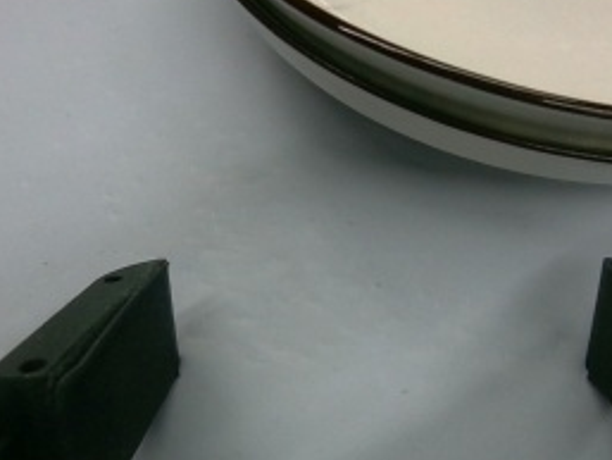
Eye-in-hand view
Question: Depth check: which is nearer the camera, the spot at (127, 46) or the wide dark-rimmed plate located at (579, 72)?
Answer: The wide dark-rimmed plate located at (579, 72).

Question: how far between the spot at (10, 170) and the wide dark-rimmed plate located at (579, 72)
Answer: 5.3 inches.

Question: please estimate depth for the spot at (10, 170)
Answer: 4.9 inches.

Question: Depth estimate for the spot at (205, 113), please.
Answer: 5.1 inches.

Question: What's the distance from my viewpoint to the spot at (517, 284)?
Answer: 4.1 inches.

Question: Which is more close to camera, the spot at (398, 179) or the spot at (527, 163)?
Answer: The spot at (527, 163).

Question: How far does the camera sit from the spot at (148, 353)?
Answer: 3.1 inches.

